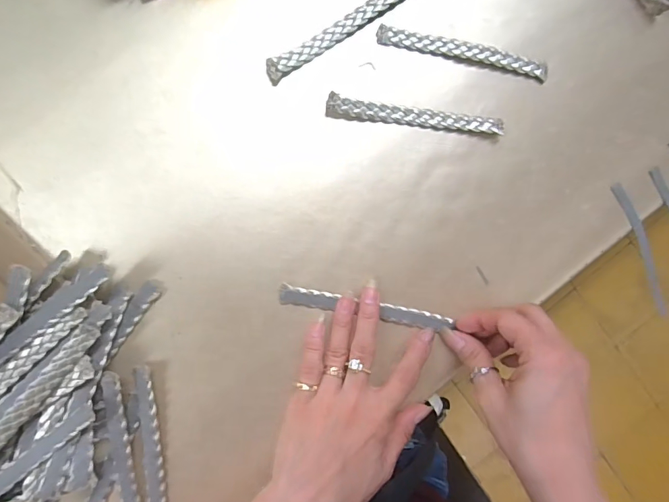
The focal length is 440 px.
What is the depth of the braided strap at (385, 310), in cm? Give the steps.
Endpoints: (278, 293), (455, 324)
Actual size ≈ 13.3 cm
Size in pixels = √((455 − 278)² + (324 − 293)²) = 180 px
Distance from the camera = focal length × actual size / size in pixels = 440 × 13.3 / 180 = 32.5 cm
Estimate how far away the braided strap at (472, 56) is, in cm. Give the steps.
Endpoints: (376, 31), (547, 71)
Actual size ≈ 13.2 cm
Size in pixels = √((547 − 376)² + (71 − 31)²) = 176 px
Distance from the camera = focal length × actual size / size in pixels = 440 × 13.2 / 176 = 33.0 cm
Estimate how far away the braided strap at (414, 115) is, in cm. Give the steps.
Endpoints: (325, 104), (503, 133)
Actual size ≈ 13.4 cm
Size in pixels = √((503 − 325)² + (133 − 104)²) = 180 px
Distance from the camera = focal length × actual size / size in pixels = 440 × 13.4 / 180 = 32.8 cm
